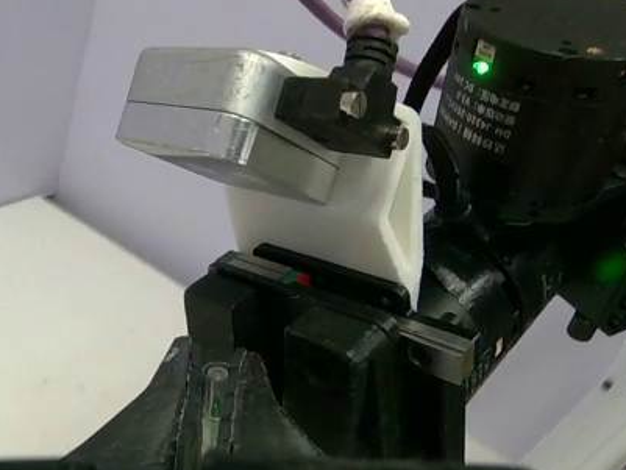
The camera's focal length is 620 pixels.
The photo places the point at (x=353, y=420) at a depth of 0.135 m.
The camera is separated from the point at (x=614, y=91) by 0.163 m.
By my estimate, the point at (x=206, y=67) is 0.126 m from the camera.
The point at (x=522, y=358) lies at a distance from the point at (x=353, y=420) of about 0.702 m.
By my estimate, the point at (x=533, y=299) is 0.204 m from the camera.
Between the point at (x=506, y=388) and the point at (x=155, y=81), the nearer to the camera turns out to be the point at (x=155, y=81).
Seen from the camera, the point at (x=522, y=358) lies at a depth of 0.781 m.
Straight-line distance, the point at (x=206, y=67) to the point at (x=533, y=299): 0.132 m.
